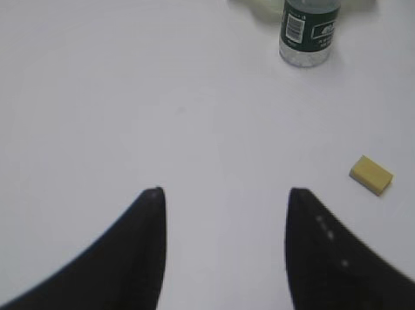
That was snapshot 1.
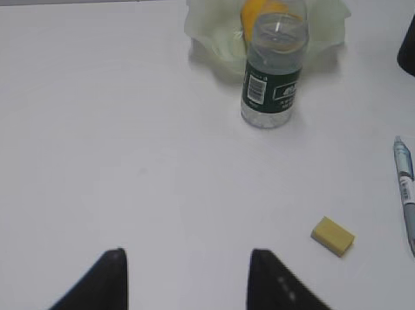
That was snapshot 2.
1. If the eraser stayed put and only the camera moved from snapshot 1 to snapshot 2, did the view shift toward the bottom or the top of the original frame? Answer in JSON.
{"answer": "the top"}
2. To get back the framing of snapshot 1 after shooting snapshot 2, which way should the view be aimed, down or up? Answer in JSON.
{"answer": "down"}
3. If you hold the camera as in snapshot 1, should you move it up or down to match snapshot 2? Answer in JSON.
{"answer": "up"}
